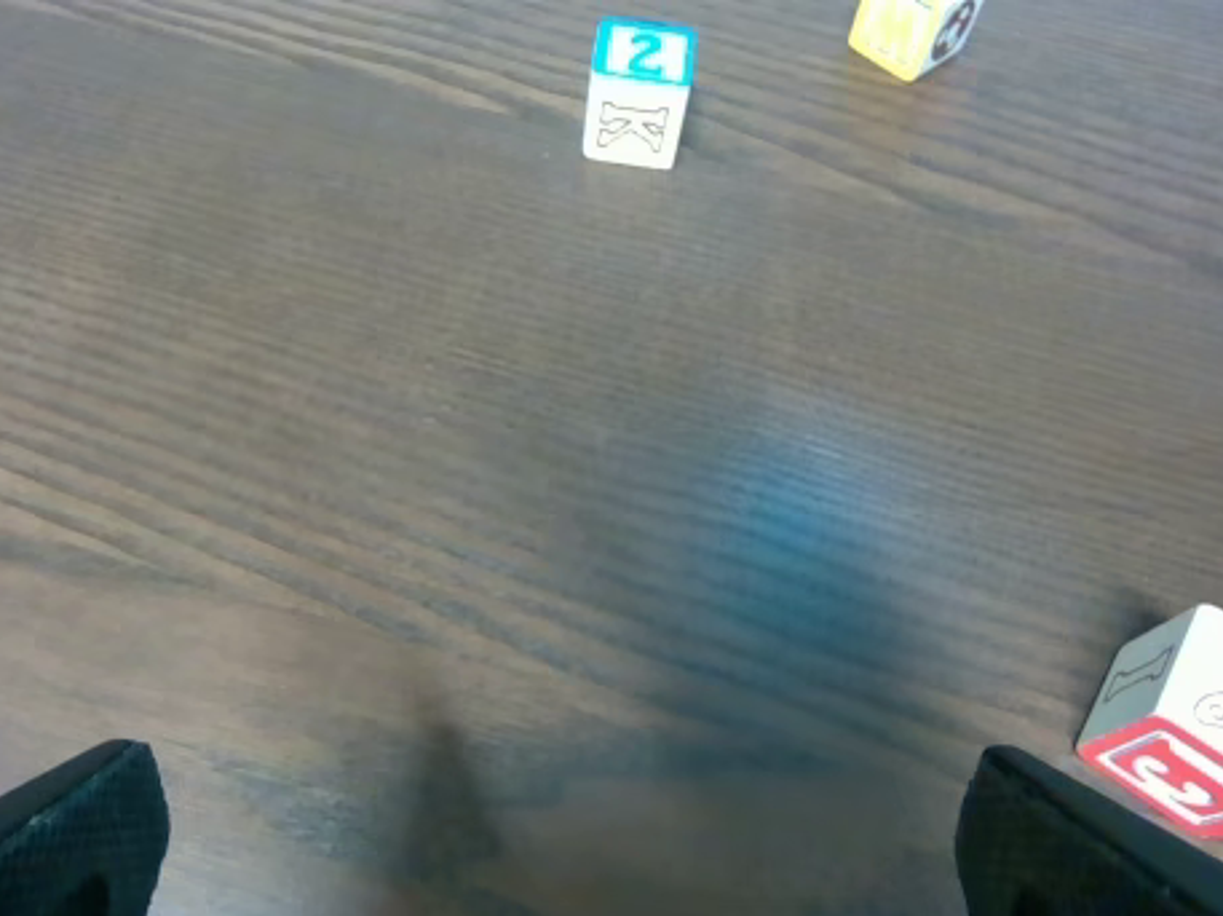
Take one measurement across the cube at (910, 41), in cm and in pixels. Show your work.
True span: about 4.0 cm
Edge pixels: (849, 41), (964, 41)
Span in the image = 964 - 849 = 115 px
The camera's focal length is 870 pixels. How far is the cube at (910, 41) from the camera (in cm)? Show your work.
Depth = focal length * true span / span in the image = 870 * 4.0 / 115 = 30.3 cm
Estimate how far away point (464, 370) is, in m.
0.232
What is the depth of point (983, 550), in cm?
21.4
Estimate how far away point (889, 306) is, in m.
0.253
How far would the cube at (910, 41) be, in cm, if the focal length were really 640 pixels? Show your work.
Depth = focal length * true span / span in the image = 640 * 4.0 / 115 = 22.3 cm
